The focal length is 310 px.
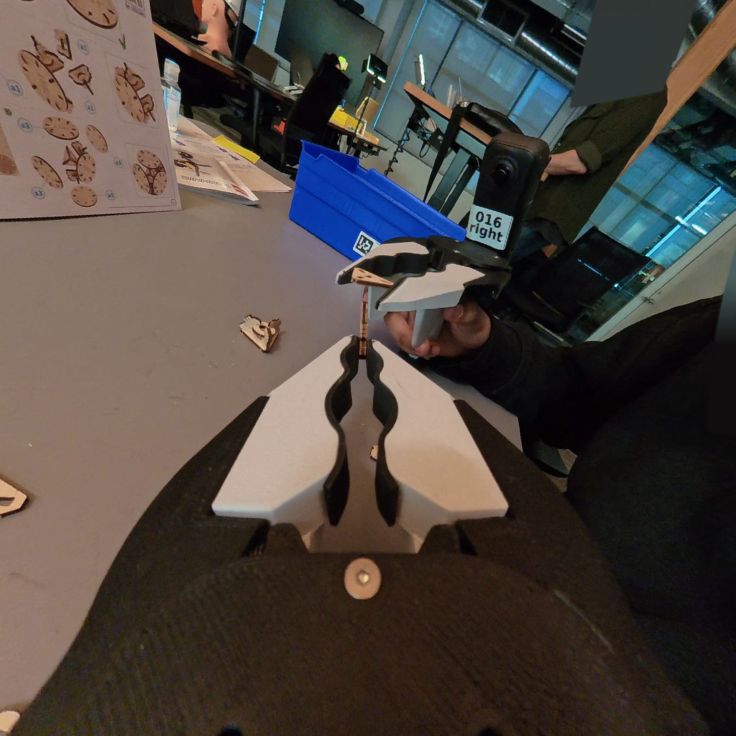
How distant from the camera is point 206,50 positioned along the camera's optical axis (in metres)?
1.872

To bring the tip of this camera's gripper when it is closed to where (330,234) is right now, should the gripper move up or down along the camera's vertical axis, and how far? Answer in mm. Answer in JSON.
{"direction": "up", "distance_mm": 187}

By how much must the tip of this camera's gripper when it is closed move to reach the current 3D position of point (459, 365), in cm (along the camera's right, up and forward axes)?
(9.7, -1.2, 17.5)

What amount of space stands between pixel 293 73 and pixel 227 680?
4.091m

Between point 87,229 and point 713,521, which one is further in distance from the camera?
point 87,229

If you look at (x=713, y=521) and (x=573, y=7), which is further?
(x=573, y=7)

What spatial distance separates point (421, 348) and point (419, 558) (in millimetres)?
233

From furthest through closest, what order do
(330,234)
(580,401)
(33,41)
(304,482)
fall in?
(330,234)
(580,401)
(33,41)
(304,482)

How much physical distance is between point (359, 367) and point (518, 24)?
22.338ft

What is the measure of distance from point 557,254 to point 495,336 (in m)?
2.566

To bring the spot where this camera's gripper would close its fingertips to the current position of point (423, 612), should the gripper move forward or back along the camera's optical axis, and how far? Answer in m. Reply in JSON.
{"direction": "back", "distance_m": 0.106}

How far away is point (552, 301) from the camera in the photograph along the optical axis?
7.626 feet

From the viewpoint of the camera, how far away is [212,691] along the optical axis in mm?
39

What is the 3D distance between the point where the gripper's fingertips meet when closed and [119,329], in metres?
0.161

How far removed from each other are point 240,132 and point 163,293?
240.6 centimetres

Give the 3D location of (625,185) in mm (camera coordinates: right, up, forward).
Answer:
(4042, 2872, 4856)

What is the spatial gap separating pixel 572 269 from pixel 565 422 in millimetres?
2398

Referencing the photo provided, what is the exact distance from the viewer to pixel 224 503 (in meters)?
0.065

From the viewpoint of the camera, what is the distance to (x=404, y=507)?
0.071 metres

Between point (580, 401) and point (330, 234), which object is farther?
point (330, 234)

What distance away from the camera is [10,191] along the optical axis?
20.9 centimetres

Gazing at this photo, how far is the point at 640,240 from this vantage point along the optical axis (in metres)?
4.842

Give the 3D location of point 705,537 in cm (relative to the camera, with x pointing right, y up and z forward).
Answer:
(20.4, -10.2, 18.6)

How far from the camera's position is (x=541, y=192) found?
163.8 centimetres

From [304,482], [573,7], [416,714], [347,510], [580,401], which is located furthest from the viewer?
[573,7]

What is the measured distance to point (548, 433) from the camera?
0.379 metres

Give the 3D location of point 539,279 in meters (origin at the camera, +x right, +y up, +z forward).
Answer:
(1.336, 0.693, 2.411)
